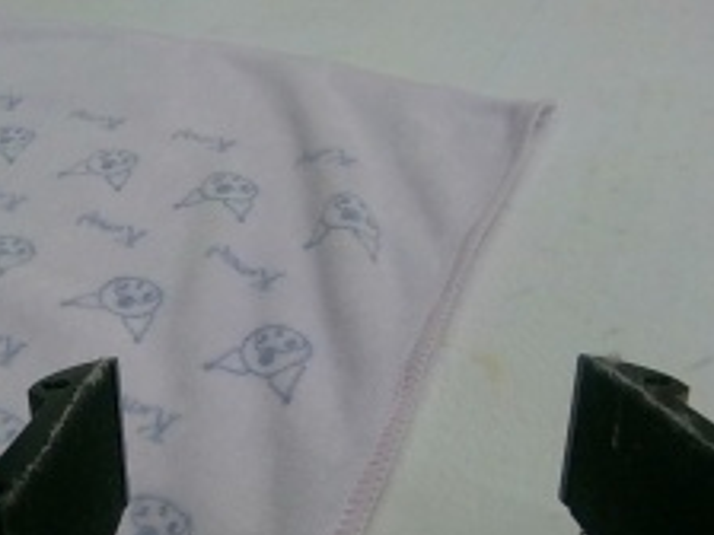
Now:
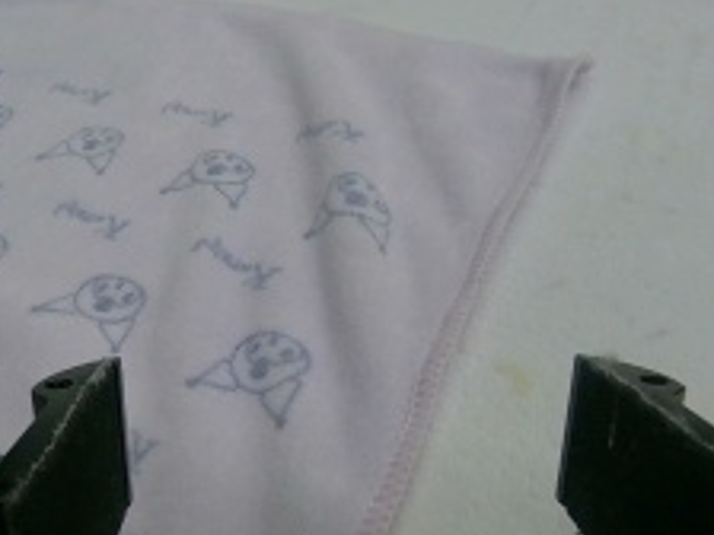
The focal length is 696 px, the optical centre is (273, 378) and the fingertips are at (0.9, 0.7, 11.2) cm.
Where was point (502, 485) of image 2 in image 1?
[477, 453]
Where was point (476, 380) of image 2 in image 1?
[455, 368]
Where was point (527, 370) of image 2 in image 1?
[499, 360]
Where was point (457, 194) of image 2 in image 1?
[438, 213]
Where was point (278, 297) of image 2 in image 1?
[282, 297]
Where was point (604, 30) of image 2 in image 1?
[565, 79]
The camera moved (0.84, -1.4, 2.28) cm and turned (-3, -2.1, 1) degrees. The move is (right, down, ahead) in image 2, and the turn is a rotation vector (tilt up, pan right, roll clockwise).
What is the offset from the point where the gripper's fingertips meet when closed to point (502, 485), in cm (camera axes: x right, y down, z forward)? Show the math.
Same point in image 1: (477, 453)
Lens distortion: small
With the camera's turn undone = (477, 453) rotated by (3, 2.1, -1) degrees = (505, 413)
Parallax in y = 413 - 485 = -72 px
Pixels from centre = 413 - 378 = 35 px
Depth = (focal length · move down - pixels from centre · move ahead) / parallax = (696 · (-1.4) - 35 · 2.28) / (-72) = (-974.4 - 79.8) / (-72) = -1054.2 / (-72) = 14.6 cm
Right of the camera = (x - centre x) · depth / focal length = (502 - 273) · 14.6 / 696 = 4.8 cm
Down from the camera = (y - centre y) · depth / focal length = (485 - 378) · 14.6 / 696 = 2.2 cm
From the fingertips = (right, down, depth) - fingertips = (4.8, 2.2, 14.6) - (0.9, 0.7, 11.2) = (3.9, 1.5, 3.4) cm
Between the fingers? no
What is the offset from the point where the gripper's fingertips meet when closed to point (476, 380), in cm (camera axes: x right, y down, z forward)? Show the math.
Same point in image 1: (455, 368)
Lens distortion: small
With the camera's turn undone = (455, 368) rotated by (3, 2.1, -1) degrees = (482, 328)
Parallax in y = 328 - 380 = -52 px
Pixels from centre = 328 - 378 = -50 px
Depth = (focal length · move down - pixels from centre · move ahead) / parallax = (696 · (-1.4) - (-50) · 2.28) / (-52) = (-974.4 - (-114)) / (-52) = -860.4 / (-52) = 16.5 cm
Right of the camera = (x - centre x) · depth / focal length = (476 - 273) · 16.5 / 696 = 4.8 cm
Down from the camera = (y - centre y) · depth / focal length = (380 - 378) · 16.5 / 696 = 0.0 cm
From the fingertips = (right, down, depth) - fingertips = (4.8, 0.0, 16.5) - (0.9, 0.7, 11.2) = (3.9, -0.7, 5.3) cm
Between the fingers? no
